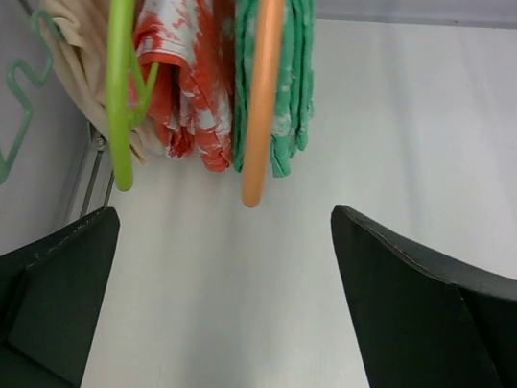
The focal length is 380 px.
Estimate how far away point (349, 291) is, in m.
0.128
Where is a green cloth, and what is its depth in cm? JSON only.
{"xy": [285, 127], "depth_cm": 32.4}
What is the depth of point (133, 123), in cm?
21.1
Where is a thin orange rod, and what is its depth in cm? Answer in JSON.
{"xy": [261, 69], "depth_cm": 16.9}
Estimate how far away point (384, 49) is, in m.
0.652
